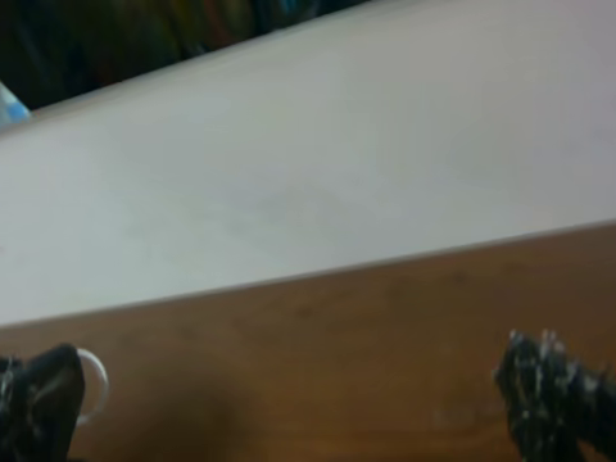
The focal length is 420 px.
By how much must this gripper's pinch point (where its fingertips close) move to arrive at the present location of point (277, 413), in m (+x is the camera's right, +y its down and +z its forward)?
(-0.028, 0.169, 0.367)

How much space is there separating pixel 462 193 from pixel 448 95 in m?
0.14

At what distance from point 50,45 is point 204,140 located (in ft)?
0.98

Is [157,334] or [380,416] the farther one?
[157,334]

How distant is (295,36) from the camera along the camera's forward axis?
0.56 m

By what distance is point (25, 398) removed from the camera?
2.79 inches

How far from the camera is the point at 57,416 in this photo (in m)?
0.08

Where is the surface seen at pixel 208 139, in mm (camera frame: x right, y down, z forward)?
(-152, -140, 628)

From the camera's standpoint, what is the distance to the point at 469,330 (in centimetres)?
50.7

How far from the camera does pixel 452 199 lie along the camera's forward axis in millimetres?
640

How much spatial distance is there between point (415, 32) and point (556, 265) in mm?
361

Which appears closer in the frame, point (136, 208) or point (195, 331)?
point (195, 331)

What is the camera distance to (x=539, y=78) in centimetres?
56.2

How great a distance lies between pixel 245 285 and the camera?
73.0 centimetres

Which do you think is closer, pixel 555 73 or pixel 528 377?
pixel 528 377

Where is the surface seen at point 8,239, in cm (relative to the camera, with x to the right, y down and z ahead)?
(-55.9, 1.6, 73.8)

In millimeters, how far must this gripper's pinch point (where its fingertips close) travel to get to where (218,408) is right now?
442

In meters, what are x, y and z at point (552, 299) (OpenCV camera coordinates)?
(0.295, 0.083, 0.521)

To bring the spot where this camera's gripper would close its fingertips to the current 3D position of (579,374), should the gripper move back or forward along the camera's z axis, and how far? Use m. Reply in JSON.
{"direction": "back", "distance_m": 0.020}

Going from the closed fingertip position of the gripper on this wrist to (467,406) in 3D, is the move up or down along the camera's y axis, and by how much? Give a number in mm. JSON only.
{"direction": "down", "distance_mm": 137}

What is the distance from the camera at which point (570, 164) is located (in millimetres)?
606

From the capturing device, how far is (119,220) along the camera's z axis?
27.57 inches

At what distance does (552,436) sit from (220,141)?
600 mm

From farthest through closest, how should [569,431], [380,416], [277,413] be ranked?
[277,413]
[380,416]
[569,431]

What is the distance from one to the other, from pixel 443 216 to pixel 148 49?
0.52 meters

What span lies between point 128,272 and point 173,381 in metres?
0.28

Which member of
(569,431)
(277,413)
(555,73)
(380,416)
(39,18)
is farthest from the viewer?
(39,18)
